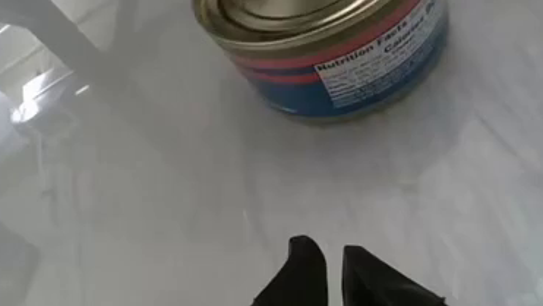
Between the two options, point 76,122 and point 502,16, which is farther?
point 76,122

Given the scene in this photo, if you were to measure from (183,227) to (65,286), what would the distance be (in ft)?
0.177

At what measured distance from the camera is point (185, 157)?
0.626 ft

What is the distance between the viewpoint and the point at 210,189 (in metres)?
0.175

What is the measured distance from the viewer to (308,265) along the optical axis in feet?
0.294

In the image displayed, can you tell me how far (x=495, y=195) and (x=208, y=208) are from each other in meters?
0.095

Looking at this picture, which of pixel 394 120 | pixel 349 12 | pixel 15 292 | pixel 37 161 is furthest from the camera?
pixel 37 161

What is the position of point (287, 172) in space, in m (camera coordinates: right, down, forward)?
(0.006, 0.007, 0.164)

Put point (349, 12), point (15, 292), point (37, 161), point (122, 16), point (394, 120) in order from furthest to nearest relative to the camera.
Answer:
1. point (122, 16)
2. point (37, 161)
3. point (15, 292)
4. point (394, 120)
5. point (349, 12)

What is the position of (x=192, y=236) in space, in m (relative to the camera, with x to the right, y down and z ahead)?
(-0.028, 0.030, 0.166)

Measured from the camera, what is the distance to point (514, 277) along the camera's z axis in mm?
113

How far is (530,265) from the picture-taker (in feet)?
0.370

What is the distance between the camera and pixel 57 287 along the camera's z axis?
0.180 meters

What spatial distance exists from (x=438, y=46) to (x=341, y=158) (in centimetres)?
5.0

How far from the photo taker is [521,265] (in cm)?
11.4

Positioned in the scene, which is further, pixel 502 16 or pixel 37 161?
pixel 37 161

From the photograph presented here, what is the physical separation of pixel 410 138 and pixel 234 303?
0.076m

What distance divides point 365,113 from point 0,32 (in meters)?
0.298

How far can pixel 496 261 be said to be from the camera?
4.61 inches

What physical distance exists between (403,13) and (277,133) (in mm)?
63

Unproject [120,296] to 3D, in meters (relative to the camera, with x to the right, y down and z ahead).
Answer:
(-0.053, 0.051, 0.164)

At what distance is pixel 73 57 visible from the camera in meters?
0.279

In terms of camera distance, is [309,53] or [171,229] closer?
[309,53]
